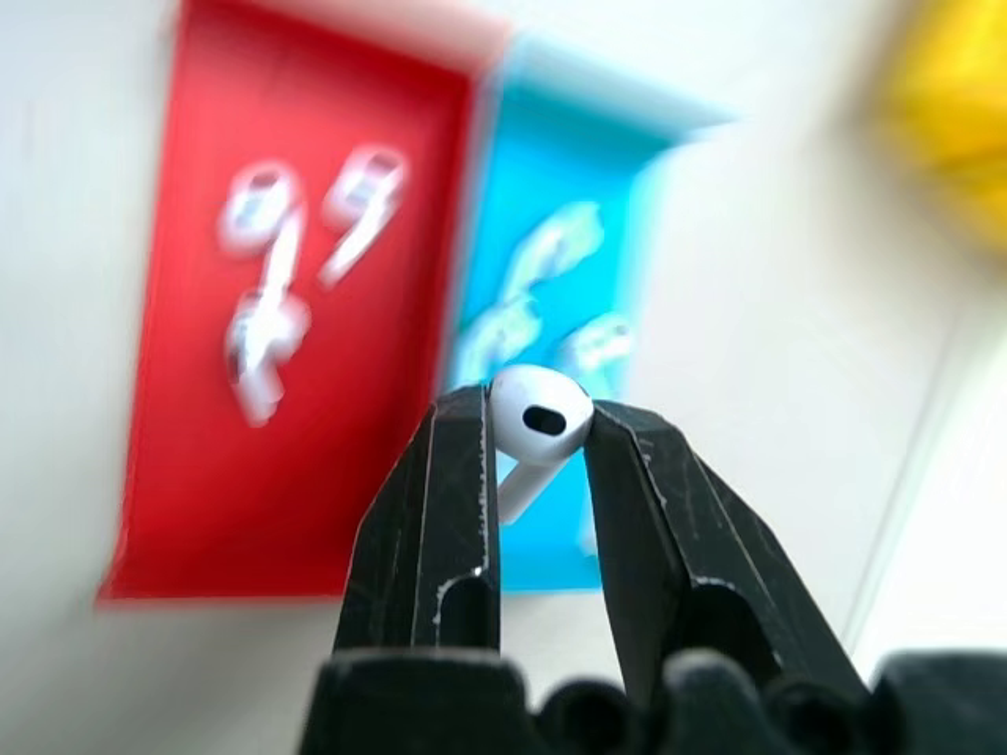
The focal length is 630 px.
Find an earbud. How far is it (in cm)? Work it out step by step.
Pixel: (362, 197)
Endpoints: (326, 198), (380, 230)
Apparent size = √((380 − 326)² + (230 − 198)²) = 63 px
Actual size ≈ 1.9 cm
Depth = focal length × actual size / apparent size = 630 × 1.9 / 63 = 19.0 cm
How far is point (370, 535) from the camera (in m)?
0.07
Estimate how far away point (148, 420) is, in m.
0.17
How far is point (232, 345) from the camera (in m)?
0.17
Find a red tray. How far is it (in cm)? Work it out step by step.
Pixel: (239, 510)
Endpoints: (149, 285), (442, 325)
Apparent size = √((442 − 149)² + (325 − 285)²) = 296 px
Actual size ≈ 7.9 cm
Depth = focal length × actual size / apparent size = 630 × 7.9 / 296 = 16.8 cm
